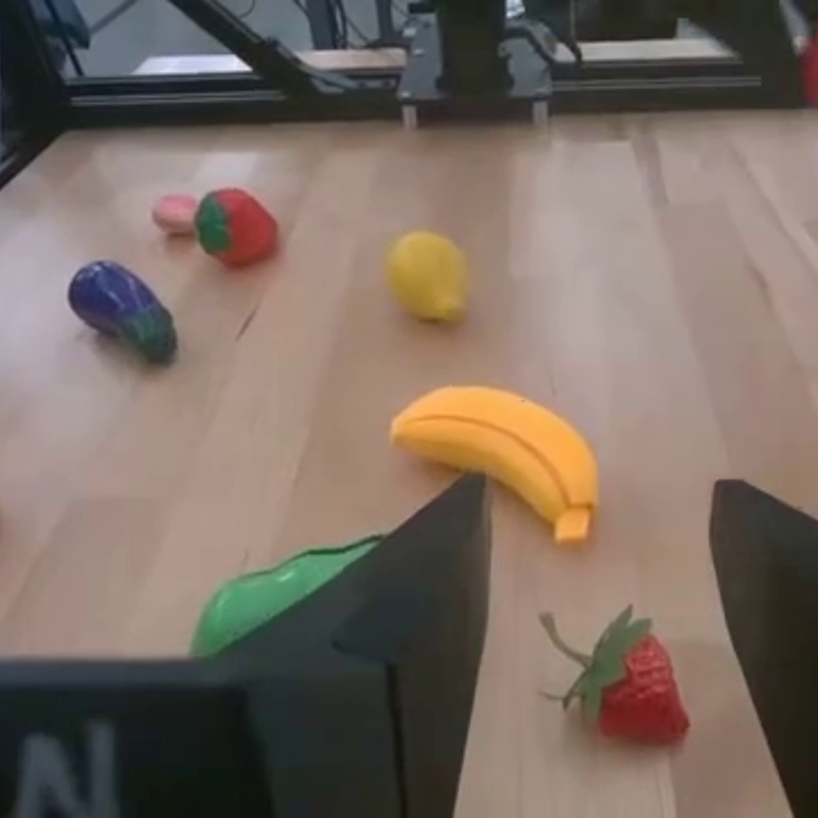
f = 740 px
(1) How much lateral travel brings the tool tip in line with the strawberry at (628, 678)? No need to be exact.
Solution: 2 centimeters to the right.
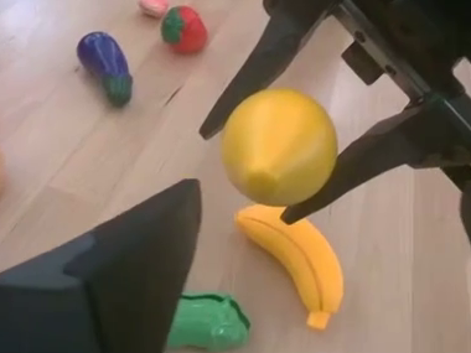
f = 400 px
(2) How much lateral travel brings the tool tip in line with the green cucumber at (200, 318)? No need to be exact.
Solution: 6 centimeters to the left.
